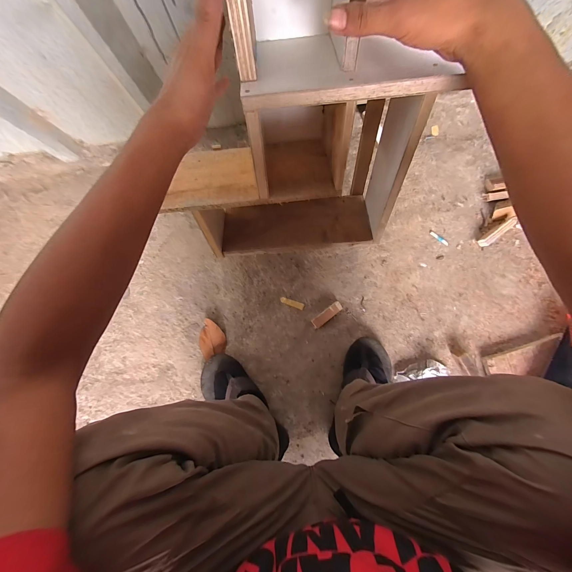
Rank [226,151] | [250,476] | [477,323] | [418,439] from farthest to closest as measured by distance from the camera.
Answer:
[477,323], [226,151], [250,476], [418,439]

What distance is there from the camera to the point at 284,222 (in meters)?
0.516

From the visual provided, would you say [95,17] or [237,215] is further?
[237,215]

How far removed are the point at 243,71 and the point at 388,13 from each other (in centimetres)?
13.8

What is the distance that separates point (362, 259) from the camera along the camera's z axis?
61.3 centimetres

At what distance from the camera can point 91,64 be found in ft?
1.347

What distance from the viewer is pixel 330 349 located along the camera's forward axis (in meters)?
0.615

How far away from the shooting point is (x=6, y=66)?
39.1cm

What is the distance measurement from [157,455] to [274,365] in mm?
390

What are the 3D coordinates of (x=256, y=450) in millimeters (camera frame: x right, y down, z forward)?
(-46, 252, 391)

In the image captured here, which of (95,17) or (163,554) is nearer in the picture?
(163,554)

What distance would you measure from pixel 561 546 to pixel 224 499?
27.8cm

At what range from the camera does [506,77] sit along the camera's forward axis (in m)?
0.200

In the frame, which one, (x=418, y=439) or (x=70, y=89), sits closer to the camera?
(x=418, y=439)

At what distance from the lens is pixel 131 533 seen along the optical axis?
0.619 feet

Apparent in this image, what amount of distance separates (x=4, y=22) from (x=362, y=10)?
1.514ft

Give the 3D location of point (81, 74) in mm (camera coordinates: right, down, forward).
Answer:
(-343, -354, 426)

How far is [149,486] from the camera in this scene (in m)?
0.207

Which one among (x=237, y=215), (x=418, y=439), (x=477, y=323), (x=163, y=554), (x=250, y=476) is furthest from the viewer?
(x=477, y=323)

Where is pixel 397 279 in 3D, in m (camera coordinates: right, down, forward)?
(0.268, -0.016, 0.612)

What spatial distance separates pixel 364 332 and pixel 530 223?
1.357 ft

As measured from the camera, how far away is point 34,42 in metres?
0.360

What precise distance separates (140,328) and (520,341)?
0.915 meters
